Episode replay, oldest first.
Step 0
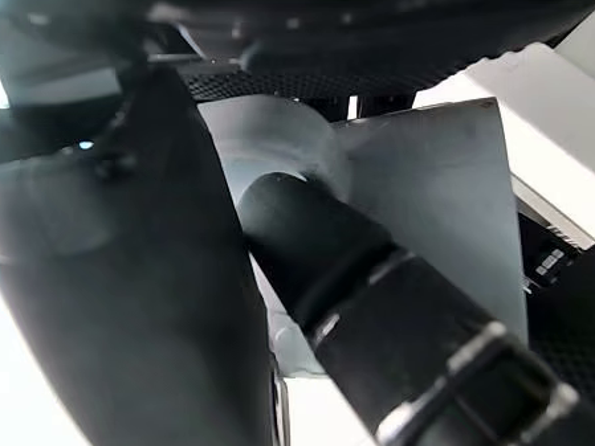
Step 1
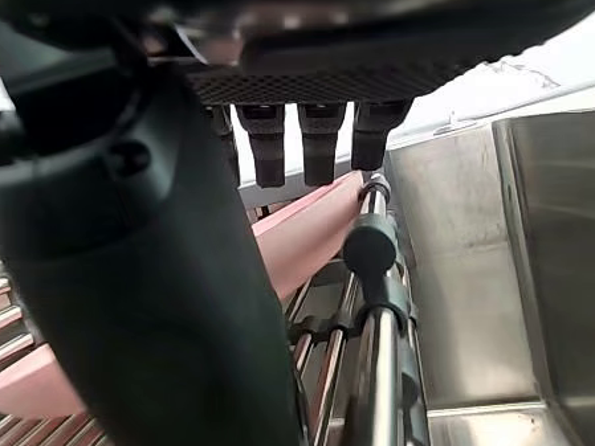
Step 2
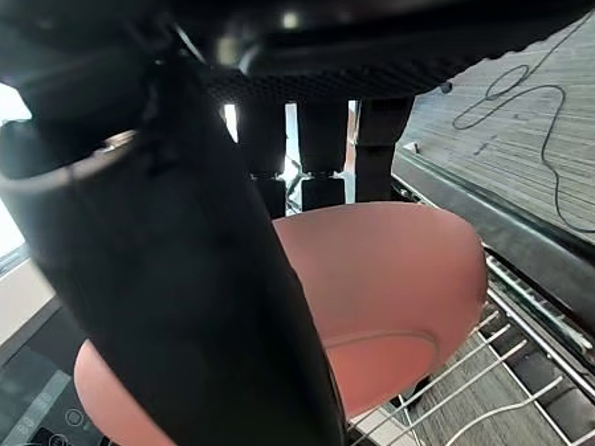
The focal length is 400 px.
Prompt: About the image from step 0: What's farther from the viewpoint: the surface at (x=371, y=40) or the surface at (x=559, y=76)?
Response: surface at (x=559, y=76)

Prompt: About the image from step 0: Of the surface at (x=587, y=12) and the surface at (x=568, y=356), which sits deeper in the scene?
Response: surface at (x=568, y=356)

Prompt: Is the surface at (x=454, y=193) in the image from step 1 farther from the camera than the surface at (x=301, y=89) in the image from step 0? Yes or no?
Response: yes

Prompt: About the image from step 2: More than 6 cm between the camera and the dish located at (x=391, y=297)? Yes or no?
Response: yes

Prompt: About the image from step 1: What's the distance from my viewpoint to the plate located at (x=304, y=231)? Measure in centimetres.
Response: 12.8

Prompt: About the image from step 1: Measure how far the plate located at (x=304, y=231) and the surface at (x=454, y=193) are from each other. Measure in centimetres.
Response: 15.8

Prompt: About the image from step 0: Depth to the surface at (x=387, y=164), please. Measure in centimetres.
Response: 10.1

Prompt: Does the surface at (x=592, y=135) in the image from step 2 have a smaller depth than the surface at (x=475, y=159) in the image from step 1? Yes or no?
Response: no

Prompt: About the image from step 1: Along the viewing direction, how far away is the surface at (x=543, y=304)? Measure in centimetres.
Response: 24.2

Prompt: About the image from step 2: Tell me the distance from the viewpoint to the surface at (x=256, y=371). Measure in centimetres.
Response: 6.5

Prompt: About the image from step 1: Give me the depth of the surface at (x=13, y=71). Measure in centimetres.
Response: 4.6

